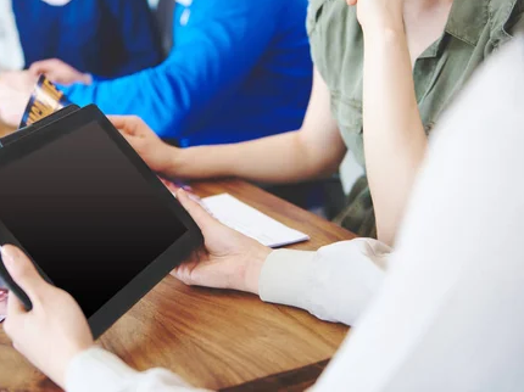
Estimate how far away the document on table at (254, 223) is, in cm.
102.3
